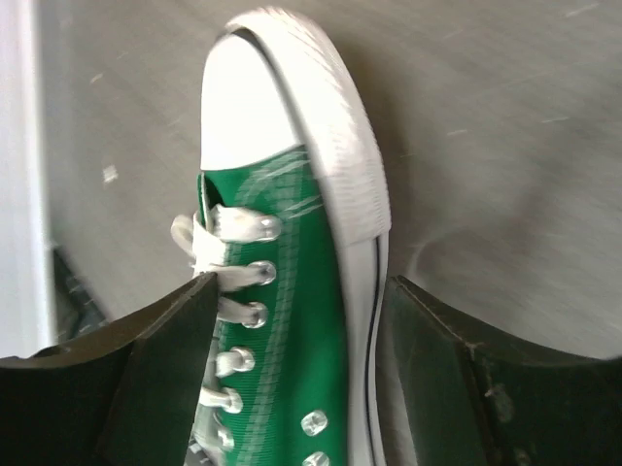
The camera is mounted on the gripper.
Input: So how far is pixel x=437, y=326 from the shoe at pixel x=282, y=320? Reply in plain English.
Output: Pixel x=437, y=326 and the shoe at pixel x=282, y=320 are 0.056m apart.
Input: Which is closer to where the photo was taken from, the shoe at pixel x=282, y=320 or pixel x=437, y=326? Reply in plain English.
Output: Out of the shoe at pixel x=282, y=320 and pixel x=437, y=326, closest to the camera is pixel x=437, y=326.
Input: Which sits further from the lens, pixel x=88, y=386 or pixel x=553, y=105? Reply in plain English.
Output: Of pixel x=553, y=105 and pixel x=88, y=386, the camera is farther from pixel x=553, y=105.
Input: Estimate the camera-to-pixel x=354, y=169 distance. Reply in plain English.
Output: Pixel x=354, y=169 is at a depth of 0.131m.
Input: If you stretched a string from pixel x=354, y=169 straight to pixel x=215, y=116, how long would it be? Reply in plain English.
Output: Pixel x=215, y=116 lies at a distance from pixel x=354, y=169 of about 0.057m.
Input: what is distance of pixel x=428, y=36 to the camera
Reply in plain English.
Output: Pixel x=428, y=36 lies at roughly 0.152m from the camera.
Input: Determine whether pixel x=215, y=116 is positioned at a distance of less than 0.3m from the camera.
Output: Yes.
